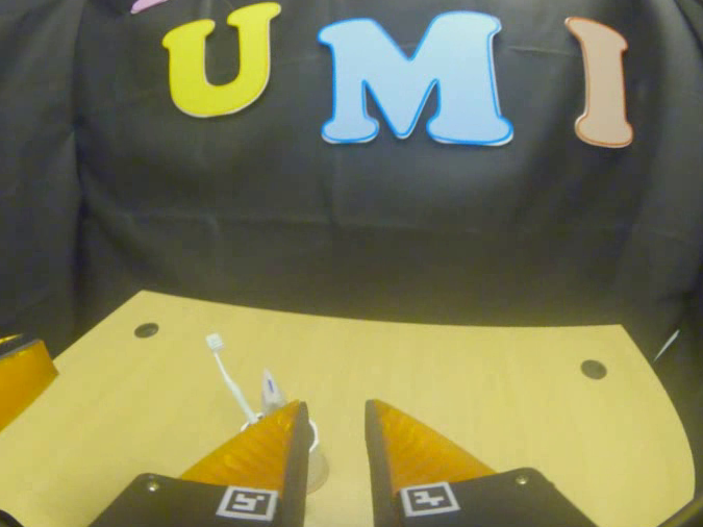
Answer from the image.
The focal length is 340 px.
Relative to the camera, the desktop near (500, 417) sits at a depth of 0.29 m.
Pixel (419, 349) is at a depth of 0.42 m.
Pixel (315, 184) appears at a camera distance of 0.43 m.
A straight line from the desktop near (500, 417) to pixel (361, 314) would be 0.29 m long.
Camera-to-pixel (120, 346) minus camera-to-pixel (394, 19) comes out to 0.10 m.
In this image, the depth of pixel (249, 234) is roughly 0.51 m.
